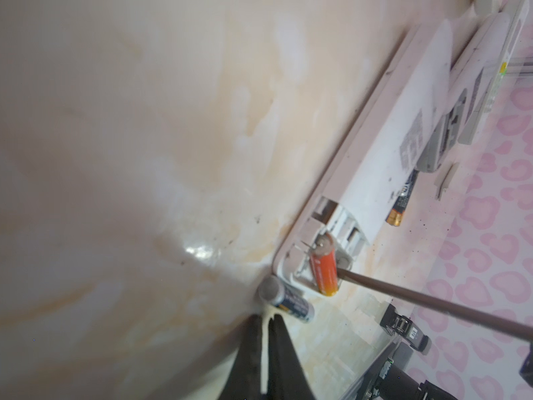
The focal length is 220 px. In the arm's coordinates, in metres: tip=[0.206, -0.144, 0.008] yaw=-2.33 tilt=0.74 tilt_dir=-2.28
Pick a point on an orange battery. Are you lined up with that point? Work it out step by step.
Orange battery: pixel (322, 268)
Going straight down, the gripper lands at: (256, 322)
Gap right in the image: about 0.024 m
Gap up in the image: about 0.023 m
Image right, in the arm's axes = (cos(yaw), sin(yaw)) = (cos(-2.33), sin(-2.33)) = (-0.688, -0.725)
Image up, in the arm's axes = (-sin(yaw), cos(yaw)) = (0.725, -0.688)
Move = gap right * image right + gap up * image up = 0.024 * (-0.688, -0.725) + 0.023 * (0.725, -0.688) = (0.000, -0.033) m
Goal = tip + move = (0.206, -0.144) + (0.000, -0.033) = (0.206, -0.177) m
Distance to move = sqrt(0.000^2 + (-0.033)^2) = 0.033 m
Lined up (within 0.02 m)? 0.033 >= 0.02, so no
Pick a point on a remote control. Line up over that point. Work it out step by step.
Remote control: pixel (386, 148)
Going straight down, the gripper lands at: (256, 322)
Gap right in the image: about 0.058 m
Gap up in the image: about 0.065 m
Image right, in the arm's axes = (cos(yaw), sin(yaw)) = (cos(-2.33), sin(-2.33)) = (-0.688, -0.725)
Image up, in the arm's axes = (-sin(yaw), cos(yaw)) = (0.725, -0.688)
Move = gap right * image right + gap up * image up = 0.058 * (-0.688, -0.725) + 0.065 * (0.725, -0.688) = (0.007, -0.087) m
Goal = tip + move = (0.206, -0.144) + (0.007, -0.087) = (0.213, -0.231) m
Distance to move = sqrt(0.007^2 + (-0.087)^2) = 0.087 m
Lined up before the move (within 0.02 m)? 0.087 >= 0.02, so no
